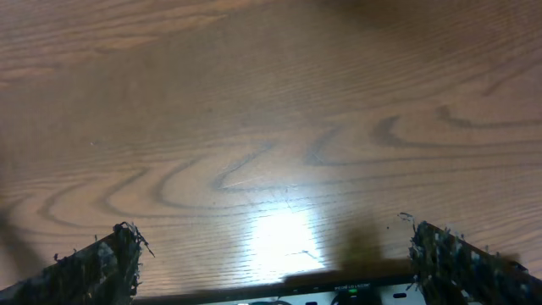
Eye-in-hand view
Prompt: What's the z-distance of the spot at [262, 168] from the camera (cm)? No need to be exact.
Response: 38

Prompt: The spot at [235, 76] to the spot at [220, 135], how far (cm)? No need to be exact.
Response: 8

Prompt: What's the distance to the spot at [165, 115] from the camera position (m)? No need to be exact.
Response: 0.40

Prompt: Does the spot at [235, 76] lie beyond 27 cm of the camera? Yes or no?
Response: yes

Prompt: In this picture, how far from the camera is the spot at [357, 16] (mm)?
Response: 342

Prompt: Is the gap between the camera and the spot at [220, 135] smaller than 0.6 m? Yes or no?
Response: yes

